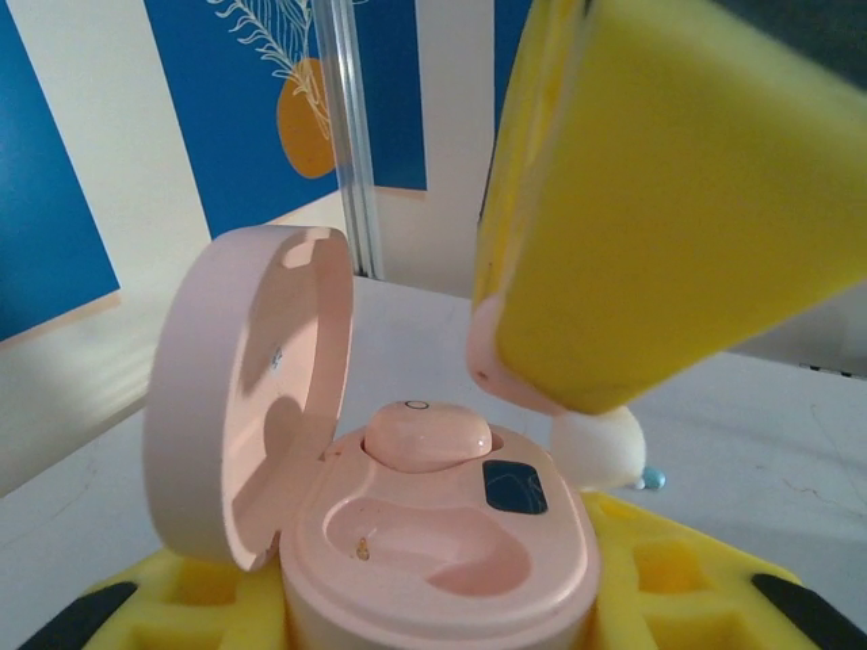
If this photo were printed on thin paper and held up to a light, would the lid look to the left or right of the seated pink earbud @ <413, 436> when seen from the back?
right
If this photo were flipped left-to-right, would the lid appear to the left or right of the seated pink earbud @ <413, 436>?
right
